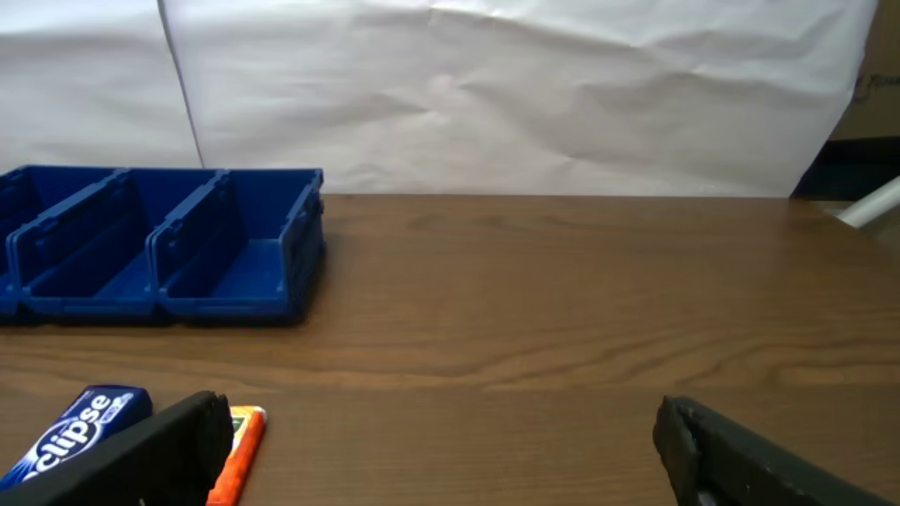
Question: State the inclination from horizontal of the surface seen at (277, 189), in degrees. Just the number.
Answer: 87

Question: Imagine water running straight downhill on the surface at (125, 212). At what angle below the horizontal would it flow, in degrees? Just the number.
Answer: 89

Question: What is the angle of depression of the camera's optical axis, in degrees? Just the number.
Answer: 30

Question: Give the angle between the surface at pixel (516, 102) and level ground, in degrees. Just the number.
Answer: 89

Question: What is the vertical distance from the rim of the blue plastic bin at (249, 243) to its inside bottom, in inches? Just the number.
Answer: 3

